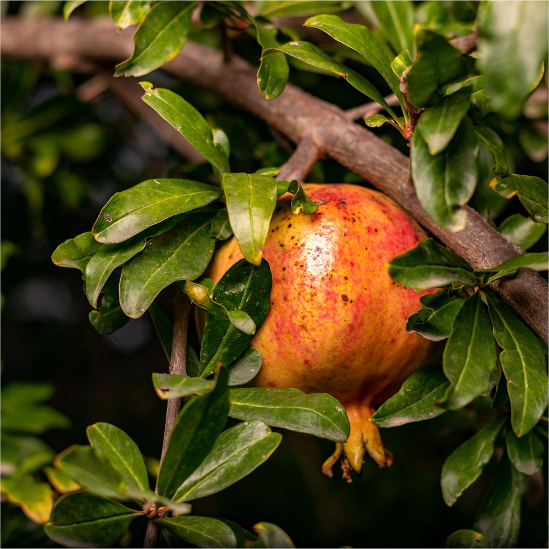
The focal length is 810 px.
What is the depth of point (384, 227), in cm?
30.6
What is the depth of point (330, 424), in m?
0.27
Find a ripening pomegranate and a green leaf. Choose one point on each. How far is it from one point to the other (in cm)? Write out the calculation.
Ripening pomegranate: pixel (338, 307), depth ≈ 28.8 cm
Green leaf: pixel (194, 435), depth ≈ 26.5 cm
Difference across the image ≈ 6.4 cm
Depth difference = 28.8 - 26.5 = 2.3 cm
Straight-line distance = √(difference across the image² + depth difference²) = √(6.4² + 2.3²) = 6.8 cm
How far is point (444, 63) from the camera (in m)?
0.26
